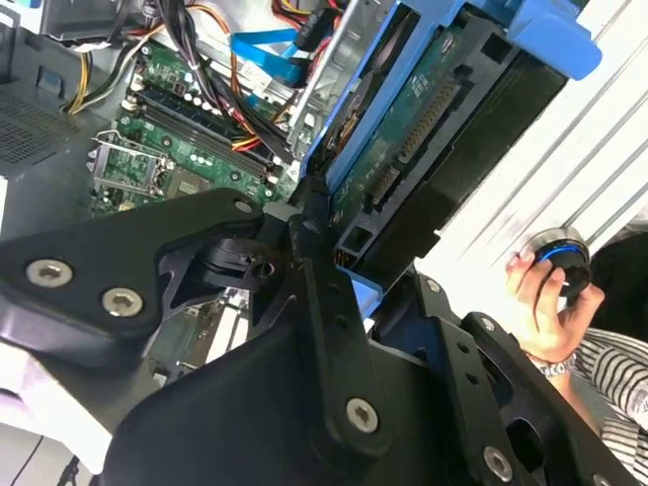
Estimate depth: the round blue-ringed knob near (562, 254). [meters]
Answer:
0.438 m from the camera.
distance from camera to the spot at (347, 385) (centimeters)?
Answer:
Estimated at 6.6 cm.
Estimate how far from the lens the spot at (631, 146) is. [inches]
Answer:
It's roughly 16.1 in from the lens.
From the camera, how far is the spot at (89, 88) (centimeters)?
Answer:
Approximately 38.2 cm.
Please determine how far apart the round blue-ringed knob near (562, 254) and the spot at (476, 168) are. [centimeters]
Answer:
Somewhere around 41.0 cm.
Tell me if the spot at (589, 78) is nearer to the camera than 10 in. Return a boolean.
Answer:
false
